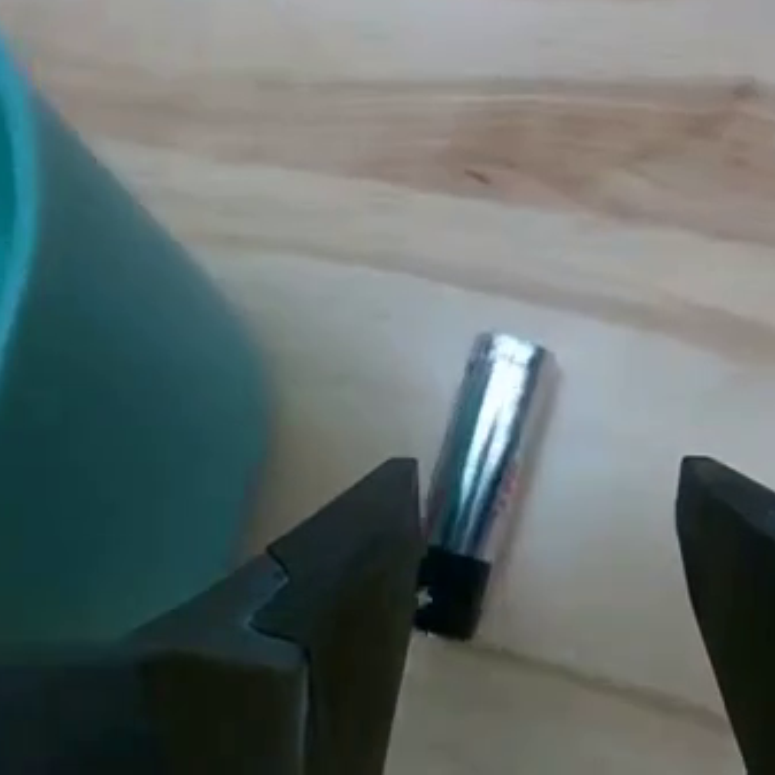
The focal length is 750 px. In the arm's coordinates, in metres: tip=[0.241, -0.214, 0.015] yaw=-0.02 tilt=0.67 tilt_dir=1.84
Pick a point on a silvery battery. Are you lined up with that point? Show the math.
Silvery battery: at (484, 458)
Where the gripper would land if lowered straight down: (560, 502)
Error right in the picture ≈ -0.013 m
Error up in the picture ≈ 0.007 m
Picture right, in the arm's axes = (cos(yaw), sin(yaw)) = (cos(-0.02), sin(-0.02)) = (1.000, -0.020)
Picture up, in the arm's axes = (-sin(yaw), cos(yaw)) = (0.020, 1.000)
Move = error right · picture right + error up · picture up = -0.013 · (1.000, -0.020) + 0.007 · (0.020, 1.000) = (-0.013, 0.007) m
Goal = tip + move = (0.241, -0.214) + (-0.013, 0.007) = (0.228, -0.207) m
Distance to move = √((-0.013)² + 0.007²) = 0.015 m
Lined up (within 0.02 m)? 0.015 < 0.02, so yes
